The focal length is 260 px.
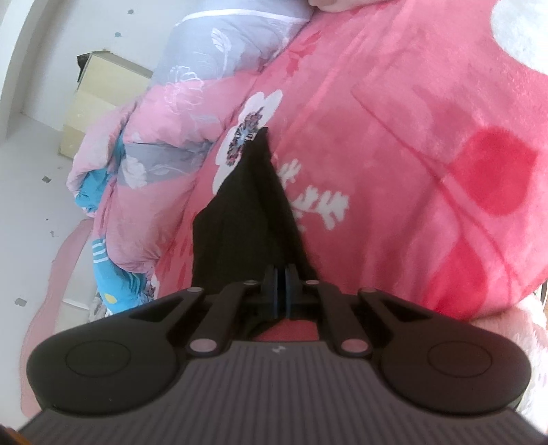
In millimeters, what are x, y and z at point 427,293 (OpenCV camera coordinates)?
(75, 36, 107)

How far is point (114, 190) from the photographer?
2.396ft

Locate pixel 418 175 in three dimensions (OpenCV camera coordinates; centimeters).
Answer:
(8.5, -2.7, 13.2)

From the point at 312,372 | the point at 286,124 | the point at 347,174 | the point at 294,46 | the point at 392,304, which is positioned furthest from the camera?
the point at 294,46

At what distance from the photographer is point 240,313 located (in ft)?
0.263

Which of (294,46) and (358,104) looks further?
(294,46)

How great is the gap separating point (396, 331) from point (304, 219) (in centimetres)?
15.6

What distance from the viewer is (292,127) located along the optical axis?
0.300 m

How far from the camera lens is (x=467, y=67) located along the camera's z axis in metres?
0.112

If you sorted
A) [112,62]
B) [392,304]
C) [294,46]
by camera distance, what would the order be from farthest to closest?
[112,62]
[294,46]
[392,304]

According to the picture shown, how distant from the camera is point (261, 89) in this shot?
0.530 metres

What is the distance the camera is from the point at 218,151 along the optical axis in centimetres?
62.4

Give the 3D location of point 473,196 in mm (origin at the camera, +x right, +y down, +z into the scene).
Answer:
(100, -12, 100)

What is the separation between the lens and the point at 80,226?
1541 millimetres

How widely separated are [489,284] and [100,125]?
3.149ft

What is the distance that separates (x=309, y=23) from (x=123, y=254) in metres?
0.827

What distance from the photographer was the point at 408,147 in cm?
14.4

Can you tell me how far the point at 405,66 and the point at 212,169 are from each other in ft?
1.678

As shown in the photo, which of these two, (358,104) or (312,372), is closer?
(312,372)

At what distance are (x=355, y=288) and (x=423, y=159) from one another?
8.7 centimetres

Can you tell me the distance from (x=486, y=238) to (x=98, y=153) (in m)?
0.843

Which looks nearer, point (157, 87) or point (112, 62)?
point (157, 87)

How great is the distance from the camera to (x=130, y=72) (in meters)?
1.744
